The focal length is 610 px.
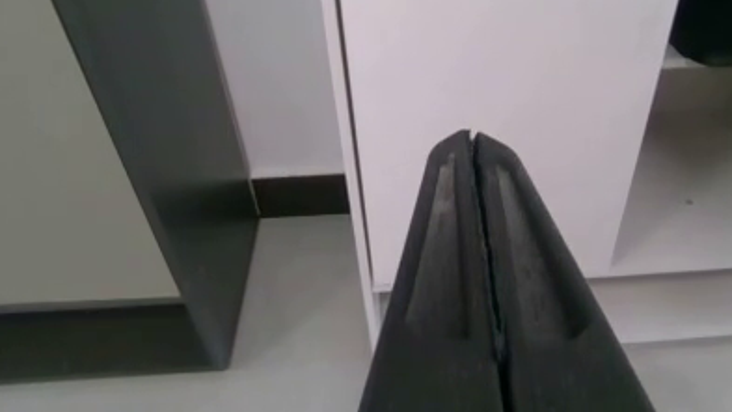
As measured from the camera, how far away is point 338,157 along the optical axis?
873 mm

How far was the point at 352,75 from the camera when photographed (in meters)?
0.469

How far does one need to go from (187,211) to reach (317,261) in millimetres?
260

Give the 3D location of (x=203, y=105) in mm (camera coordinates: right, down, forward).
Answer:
(-179, -114, 704)

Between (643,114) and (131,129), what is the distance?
1.394ft

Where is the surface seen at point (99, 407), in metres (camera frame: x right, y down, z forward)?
(-0.305, 0.230, 0.756)

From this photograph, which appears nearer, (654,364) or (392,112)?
(392,112)

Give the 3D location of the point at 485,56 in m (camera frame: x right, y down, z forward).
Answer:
(0.090, -0.113, 0.458)

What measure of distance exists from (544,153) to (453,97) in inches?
4.09

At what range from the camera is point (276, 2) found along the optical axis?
719 mm

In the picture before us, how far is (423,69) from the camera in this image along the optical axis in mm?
466

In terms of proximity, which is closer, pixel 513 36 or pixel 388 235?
pixel 513 36

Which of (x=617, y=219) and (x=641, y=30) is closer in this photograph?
(x=641, y=30)

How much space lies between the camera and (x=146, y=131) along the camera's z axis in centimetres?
55.5

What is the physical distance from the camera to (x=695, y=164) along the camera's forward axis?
0.732 metres

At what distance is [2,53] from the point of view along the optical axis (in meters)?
0.459

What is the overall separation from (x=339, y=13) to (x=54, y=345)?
0.551 metres

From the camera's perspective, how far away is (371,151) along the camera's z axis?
1.713ft

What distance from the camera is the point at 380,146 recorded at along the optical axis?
517mm

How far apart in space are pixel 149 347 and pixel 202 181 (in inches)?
8.38

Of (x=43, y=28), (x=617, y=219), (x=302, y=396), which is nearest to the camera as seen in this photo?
(x=43, y=28)

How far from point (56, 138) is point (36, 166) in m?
0.040

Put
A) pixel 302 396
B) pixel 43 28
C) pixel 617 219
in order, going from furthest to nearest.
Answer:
1. pixel 302 396
2. pixel 617 219
3. pixel 43 28
